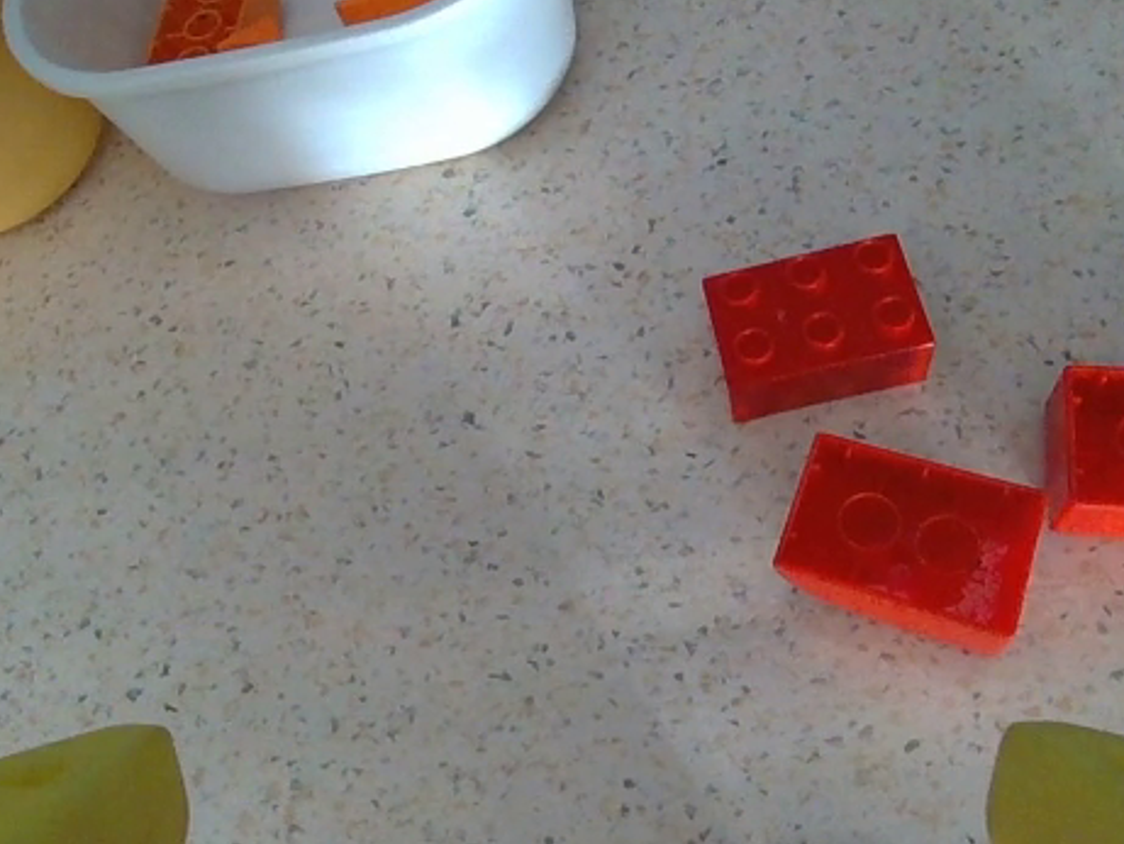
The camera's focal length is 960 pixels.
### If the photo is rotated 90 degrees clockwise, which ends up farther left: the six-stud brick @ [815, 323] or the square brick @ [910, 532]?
the square brick

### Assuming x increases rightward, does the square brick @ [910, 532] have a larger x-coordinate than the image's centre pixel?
yes

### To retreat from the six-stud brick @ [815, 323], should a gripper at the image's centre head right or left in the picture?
left

